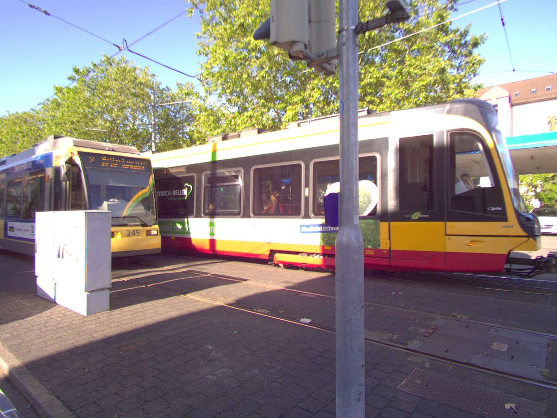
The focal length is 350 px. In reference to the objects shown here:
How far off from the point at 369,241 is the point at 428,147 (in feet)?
6.47

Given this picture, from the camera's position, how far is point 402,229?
6.60 meters

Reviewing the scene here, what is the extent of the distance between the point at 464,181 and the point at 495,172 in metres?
2.40

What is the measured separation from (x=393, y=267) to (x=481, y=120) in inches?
113

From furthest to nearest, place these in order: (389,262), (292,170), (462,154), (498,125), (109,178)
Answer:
1. (292,170)
2. (109,178)
3. (462,154)
4. (389,262)
5. (498,125)

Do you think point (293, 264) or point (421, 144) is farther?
point (293, 264)

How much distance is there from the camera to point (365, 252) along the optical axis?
23.0 ft

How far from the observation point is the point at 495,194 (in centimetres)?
590

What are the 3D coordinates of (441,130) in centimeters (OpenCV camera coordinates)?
(286, -134, 631)

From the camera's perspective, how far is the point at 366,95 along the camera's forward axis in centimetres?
199

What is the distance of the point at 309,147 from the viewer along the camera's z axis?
25.4 ft

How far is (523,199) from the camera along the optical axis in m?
5.84

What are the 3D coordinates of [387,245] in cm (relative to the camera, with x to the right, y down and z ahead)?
(206, 66, 673)

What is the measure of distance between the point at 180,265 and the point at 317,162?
4.58m

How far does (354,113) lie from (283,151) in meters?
6.28

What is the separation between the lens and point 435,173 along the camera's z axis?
6.29 metres

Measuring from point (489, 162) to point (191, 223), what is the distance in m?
7.18

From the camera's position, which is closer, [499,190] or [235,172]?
[499,190]

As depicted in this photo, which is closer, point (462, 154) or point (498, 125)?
point (498, 125)

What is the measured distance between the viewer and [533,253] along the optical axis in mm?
5723

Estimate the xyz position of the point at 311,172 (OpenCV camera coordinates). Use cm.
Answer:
(96, -103, 1029)

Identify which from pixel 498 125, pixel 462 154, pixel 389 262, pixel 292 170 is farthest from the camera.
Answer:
pixel 292 170

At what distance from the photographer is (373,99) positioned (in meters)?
1.97
